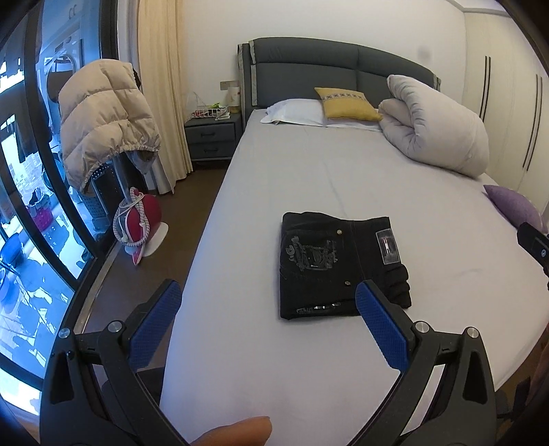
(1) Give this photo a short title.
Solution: Bedroom with folded black cloth on bed
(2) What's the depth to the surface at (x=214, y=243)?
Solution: 0.426 m.
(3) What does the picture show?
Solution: A bedroom seen from above black gripper jaws with blue pads, with a folded dark cloth, pillows and a rolled-up duvet on a white-covered bed, and a beige puffer jacket by the windows on the left.
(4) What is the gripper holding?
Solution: Nothing
